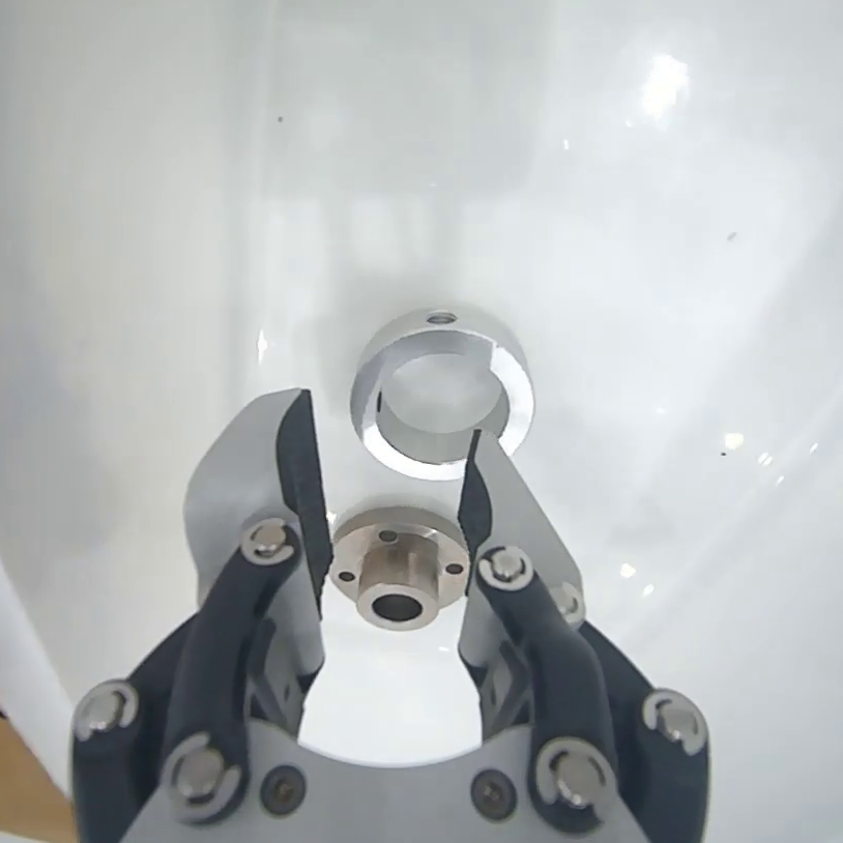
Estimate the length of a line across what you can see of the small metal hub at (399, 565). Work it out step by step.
True span ~ 4.8 cm
Edge pixels: (399, 504), (399, 631)
Span in the image = 631 - 504 = 127 px
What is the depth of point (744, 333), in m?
0.131
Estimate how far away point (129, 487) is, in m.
0.185
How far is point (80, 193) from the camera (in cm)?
12.3
